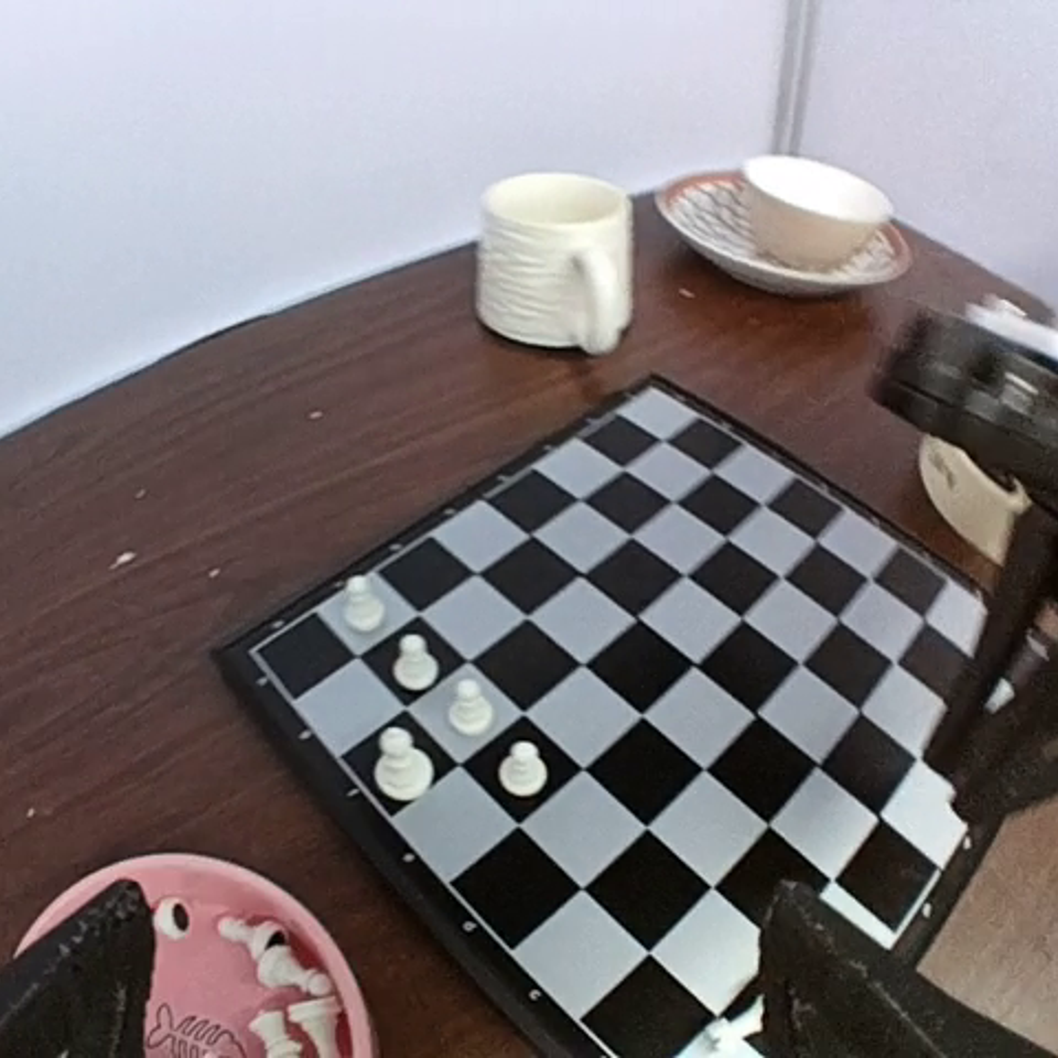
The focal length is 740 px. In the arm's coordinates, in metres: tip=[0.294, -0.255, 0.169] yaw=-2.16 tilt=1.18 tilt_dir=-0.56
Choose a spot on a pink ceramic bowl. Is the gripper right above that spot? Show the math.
Pink ceramic bowl: at (203, 1003)
Where the gripper would land: (494, 1039)
Error right in the image ≈ -0.098 m
Error up in the image ≈ 0.005 m
Image right, in the arm's axes = (cos(yaw), sin(yaw)) = (cos(-2.16), sin(-2.16)) = (-0.556, -0.831)
Image up, in the arm's axes = (-sin(yaw), cos(yaw)) = (0.831, -0.556)
Move = error right × image right + error up × image up = -0.098 × (-0.556, -0.831) + 0.005 × (0.831, -0.556) = (0.059, 0.079) m
Goal = tip + move = (0.294, -0.255) + (0.059, 0.079) = (0.353, -0.176) m
Distance to move = √(0.059² + 0.079²) = 0.099 m
Lined up (within 0.02 m)? 0.099 ≥ 0.02, so no
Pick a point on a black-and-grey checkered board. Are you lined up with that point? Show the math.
Black-and-grey checkered board: at (724, 655)
Where the gripper would land: (494, 1039)
Error right in the image ≈ 0.096 m
Error up in the image ≈ 0.139 m
Image right, in the arm's axes = (cos(yaw), sin(yaw)) = (cos(-2.16), sin(-2.16)) = (-0.556, -0.831)
Image up, in the arm's axes = (-sin(yaw), cos(yaw)) = (0.831, -0.556)
Move = error right × image right + error up × image up = 0.096 × (-0.556, -0.831) + 0.139 × (0.831, -0.556) = (0.062, -0.157) m
Goal = tip + move = (0.294, -0.255) + (0.062, -0.157) = (0.356, -0.412) m
Distance to move = √(0.062² + (-0.157)²) = 0.169 m
Lined up (within 0.02 m)? 0.169 ≥ 0.02, so no
